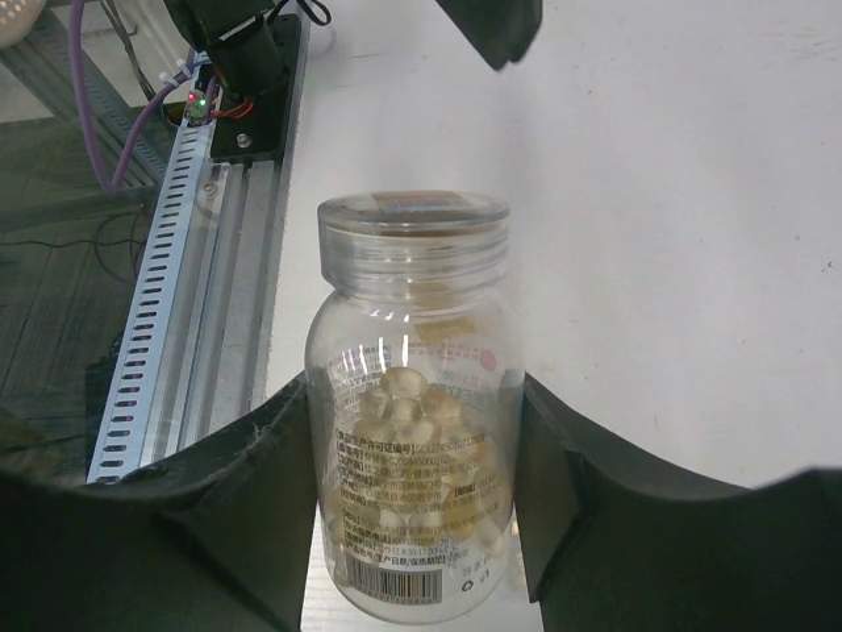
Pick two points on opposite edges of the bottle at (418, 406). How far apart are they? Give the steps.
Physical span ≈ 4.7 cm
Edge pixels: (311, 415), (519, 398)
Apparent span = √((519 - 311)² + (415 - 398)²) = 209 px
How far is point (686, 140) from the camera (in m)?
0.422
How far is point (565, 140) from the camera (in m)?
0.438
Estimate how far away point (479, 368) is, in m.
0.102
